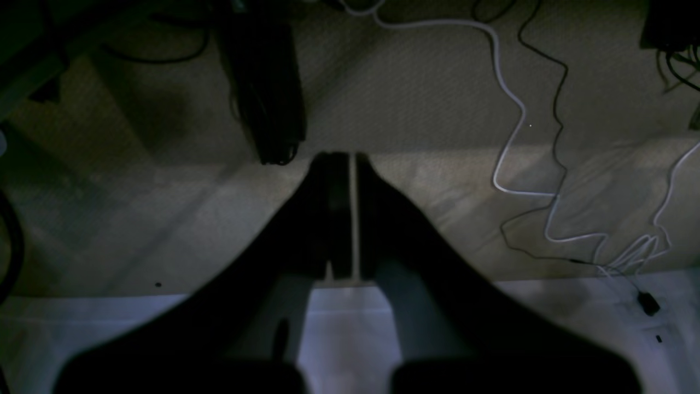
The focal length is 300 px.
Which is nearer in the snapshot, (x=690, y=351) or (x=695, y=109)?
(x=695, y=109)

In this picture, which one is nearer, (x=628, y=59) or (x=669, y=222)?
(x=628, y=59)

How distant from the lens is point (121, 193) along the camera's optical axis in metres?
0.75

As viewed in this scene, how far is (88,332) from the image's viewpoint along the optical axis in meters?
1.00

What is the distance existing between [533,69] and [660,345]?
1.13 m

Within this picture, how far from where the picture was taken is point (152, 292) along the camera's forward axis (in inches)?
40.92

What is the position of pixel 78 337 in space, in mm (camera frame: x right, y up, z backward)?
(-916, -470, -992)

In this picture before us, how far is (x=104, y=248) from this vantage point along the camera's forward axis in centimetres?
88.3

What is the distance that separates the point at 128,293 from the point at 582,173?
4.828ft

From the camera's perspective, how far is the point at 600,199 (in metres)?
0.86

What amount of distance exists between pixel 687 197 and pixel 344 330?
3.724 ft

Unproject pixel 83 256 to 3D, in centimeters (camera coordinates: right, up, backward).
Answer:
(-81.8, -18.2, -90.6)

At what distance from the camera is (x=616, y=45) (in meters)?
0.58

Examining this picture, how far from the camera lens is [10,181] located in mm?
707

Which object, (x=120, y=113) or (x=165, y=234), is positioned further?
(x=165, y=234)

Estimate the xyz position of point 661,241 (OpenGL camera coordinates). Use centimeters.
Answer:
(107.6, -15.3, -102.2)

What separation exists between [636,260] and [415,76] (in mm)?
1137

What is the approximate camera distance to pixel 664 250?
1059mm

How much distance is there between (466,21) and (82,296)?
142.8 cm

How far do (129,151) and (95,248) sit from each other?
0.42 meters

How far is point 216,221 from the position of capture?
0.83m
